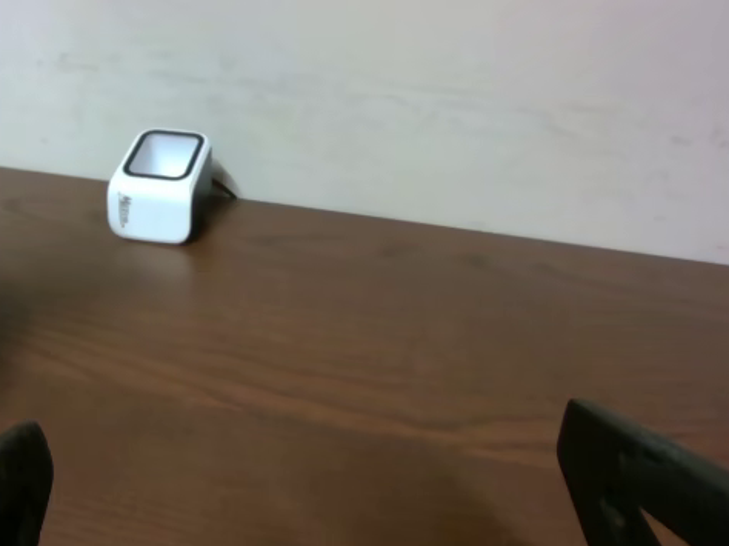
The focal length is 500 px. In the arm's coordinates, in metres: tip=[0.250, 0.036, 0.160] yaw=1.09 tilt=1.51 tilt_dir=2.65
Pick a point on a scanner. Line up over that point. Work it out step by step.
Scanner: at (162, 188)
Going straight down, the gripper lands: below the image
Error right in the image ~ -0.123 m
Error up in the image ~ 0.407 m
Image right, in the arm's axes = (cos(yaw), sin(yaw)) = (cos(1.09), sin(1.09)) = (0.462, 0.887)
Image up, in the arm's axes = (-sin(yaw), cos(yaw)) = (-0.887, 0.462)
Move = error right * image right + error up * image up = -0.123 * (0.462, 0.887) + 0.407 * (-0.887, 0.462) = (-0.418, 0.079) m
Target = tip + move = (0.250, 0.036) + (-0.418, 0.079) = (-0.168, 0.115) m
Length of the move = sqrt((-0.418)**2 + 0.079**2) = 0.425 m
Lined up already (within 0.02 m)? 0.425 >= 0.02, so no
